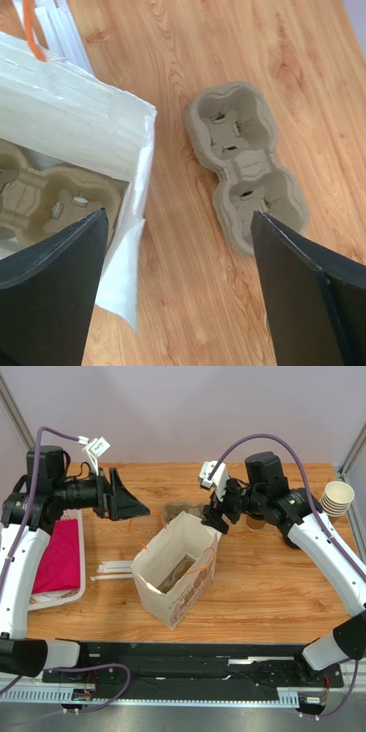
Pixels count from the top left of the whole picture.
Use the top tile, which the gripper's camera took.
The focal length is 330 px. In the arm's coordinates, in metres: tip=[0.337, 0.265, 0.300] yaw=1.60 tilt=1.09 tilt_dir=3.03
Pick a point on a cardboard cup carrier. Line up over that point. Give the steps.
Cardboard cup carrier: pixel (12, 190)
Spot straight below the gripper: (124, 235)
Error right in the image ~ -0.129 m
Error up in the image ~ 0.048 m
Image right, in the arm's axes = (cos(yaw), sin(yaw)) = (cos(1.60), sin(1.60)) = (-0.029, 1.000)
Image up, in the arm's axes = (-sin(yaw), cos(yaw)) = (-1.000, -0.029)
Move = error right * image right + error up * image up = -0.129 * (-0.029, 1.000) + 0.048 * (-1.000, -0.029) = (-0.044, -0.130) m
New position = tip + move = (0.337, 0.265) + (-0.044, -0.130) = (0.293, 0.135) m
Length of the move = sqrt((-0.044)**2 + (-0.130)**2) = 0.137 m
Lined up already (within 0.02 m)? 0.137 >= 0.02, so no
